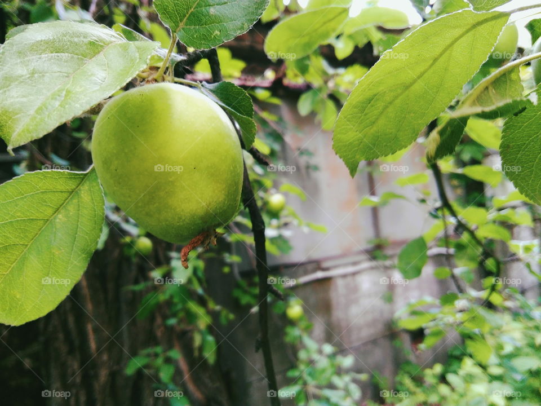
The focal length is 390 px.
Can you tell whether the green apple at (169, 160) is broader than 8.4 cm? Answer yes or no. no
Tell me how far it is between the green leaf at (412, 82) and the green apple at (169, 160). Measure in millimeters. 84 mm
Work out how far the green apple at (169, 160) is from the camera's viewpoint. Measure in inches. 4.9 in
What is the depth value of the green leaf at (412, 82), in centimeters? 13.0 cm
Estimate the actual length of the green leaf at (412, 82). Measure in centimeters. 7.2 cm
